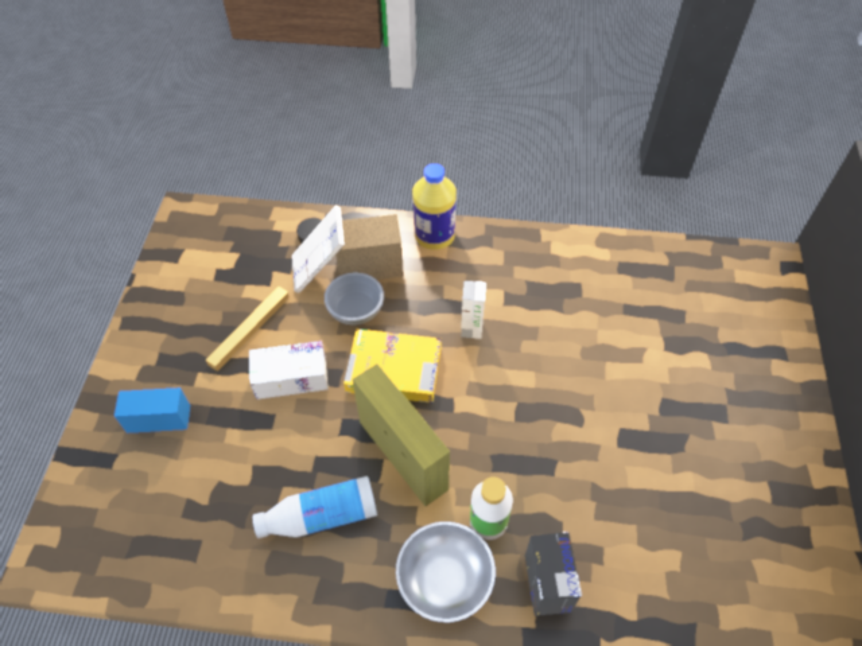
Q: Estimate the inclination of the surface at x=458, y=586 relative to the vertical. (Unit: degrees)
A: 90°
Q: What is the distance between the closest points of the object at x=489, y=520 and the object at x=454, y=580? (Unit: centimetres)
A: 1.0 centimeters
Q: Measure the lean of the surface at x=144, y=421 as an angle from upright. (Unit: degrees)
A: 1°
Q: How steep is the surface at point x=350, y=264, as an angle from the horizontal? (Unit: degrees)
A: 90°
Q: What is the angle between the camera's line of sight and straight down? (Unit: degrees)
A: 34°
